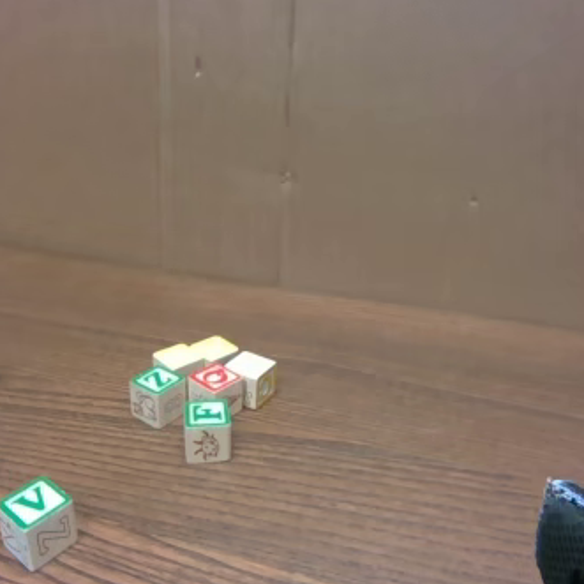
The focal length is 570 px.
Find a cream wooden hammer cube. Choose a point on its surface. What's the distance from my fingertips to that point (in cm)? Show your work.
Where the fingertips would meet: at (256, 511), depth ≈ 9.5 cm
Cream wooden hammer cube: at (37, 507), depth ≈ 30.4 cm
Ahead = object depth - fingertip depth = 30.4 - 9.5 = 20.9 cm
Right of the fingertips ≈ -11.7 cm
Down from the fingertips ≈ 7.5 cm
Distance = sqrt(ahead^2 + right^2 + down^2) = sqrt(20.9^2 + (-11.7)^2 + 7.5^2) = 25.1 cm
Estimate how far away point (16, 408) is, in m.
0.434
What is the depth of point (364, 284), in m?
0.630
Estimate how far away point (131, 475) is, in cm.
37.1
